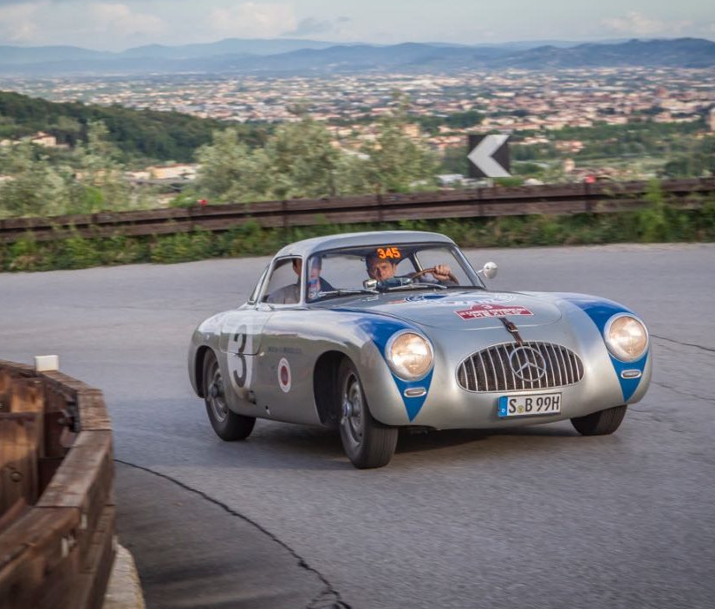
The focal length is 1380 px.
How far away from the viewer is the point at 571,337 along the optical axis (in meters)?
7.70

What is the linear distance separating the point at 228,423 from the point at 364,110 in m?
22.3

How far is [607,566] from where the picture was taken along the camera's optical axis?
532cm

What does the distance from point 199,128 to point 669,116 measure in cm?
1234

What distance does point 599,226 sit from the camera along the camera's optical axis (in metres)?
19.8

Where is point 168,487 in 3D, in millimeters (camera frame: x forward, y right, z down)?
(7765, -1065, 1033)

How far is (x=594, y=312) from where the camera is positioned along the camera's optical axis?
26.2ft

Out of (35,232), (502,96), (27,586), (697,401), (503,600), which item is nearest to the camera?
(27,586)

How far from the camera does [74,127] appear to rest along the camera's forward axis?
1524 inches

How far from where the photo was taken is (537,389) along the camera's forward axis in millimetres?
7485

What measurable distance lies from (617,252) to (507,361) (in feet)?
37.3

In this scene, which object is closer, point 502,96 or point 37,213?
point 37,213

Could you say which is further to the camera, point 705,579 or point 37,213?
point 37,213

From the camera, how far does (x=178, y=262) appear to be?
21381 millimetres

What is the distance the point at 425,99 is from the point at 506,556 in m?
35.2

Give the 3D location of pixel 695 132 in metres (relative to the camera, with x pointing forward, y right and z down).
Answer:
(24.34, 5.98, -3.04)

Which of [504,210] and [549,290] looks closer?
[549,290]

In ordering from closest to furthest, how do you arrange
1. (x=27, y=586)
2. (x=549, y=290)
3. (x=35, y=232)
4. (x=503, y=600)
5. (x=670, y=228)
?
(x=27, y=586) < (x=503, y=600) < (x=549, y=290) < (x=670, y=228) < (x=35, y=232)

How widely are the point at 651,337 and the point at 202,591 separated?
7446mm

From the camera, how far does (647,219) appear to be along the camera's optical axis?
63.5ft

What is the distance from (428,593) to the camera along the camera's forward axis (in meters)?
5.13

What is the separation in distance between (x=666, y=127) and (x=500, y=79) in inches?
1458

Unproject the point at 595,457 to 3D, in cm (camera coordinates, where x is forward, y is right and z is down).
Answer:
(759, 131, 84)
